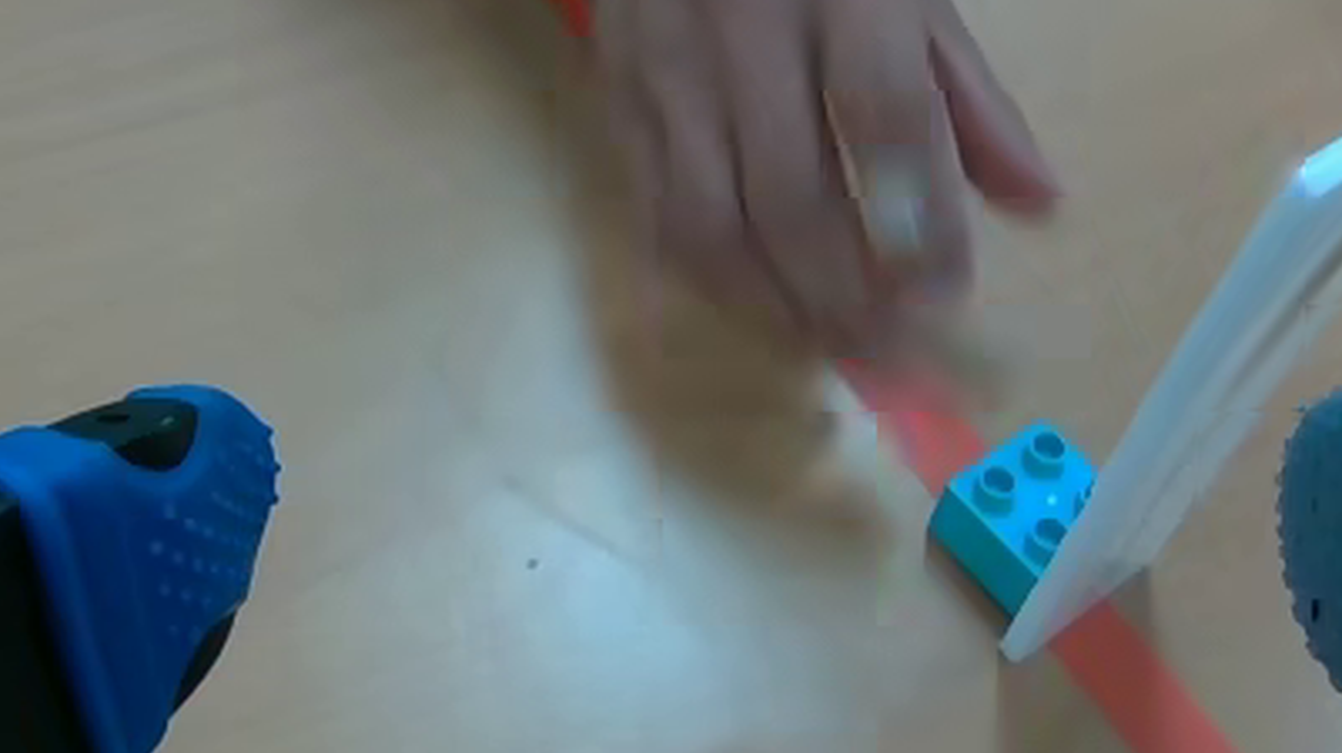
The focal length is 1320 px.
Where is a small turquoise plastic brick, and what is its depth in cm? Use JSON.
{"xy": [1015, 507], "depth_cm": 28.1}
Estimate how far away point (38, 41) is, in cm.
36.0
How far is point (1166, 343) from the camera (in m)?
0.330
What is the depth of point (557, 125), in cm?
35.6
